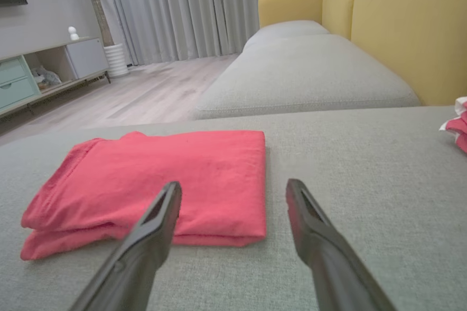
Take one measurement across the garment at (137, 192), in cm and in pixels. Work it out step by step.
Actual size: about 20.9 cm
Edges: (33, 199), (264, 184)
Size in the image = sqrt((264 - 33)^2 + (199 - 184)^2) = 231 px
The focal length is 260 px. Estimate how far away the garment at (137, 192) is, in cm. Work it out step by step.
Depth = focal length * actual size / size in the image = 260 * 20.9 / 231 = 23.5 cm
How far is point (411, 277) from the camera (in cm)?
16.6
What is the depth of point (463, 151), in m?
0.27
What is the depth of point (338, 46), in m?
1.00
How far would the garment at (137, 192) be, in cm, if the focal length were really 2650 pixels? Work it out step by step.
Depth = focal length * actual size / size in the image = 2650 * 20.9 / 231 = 239.8 cm
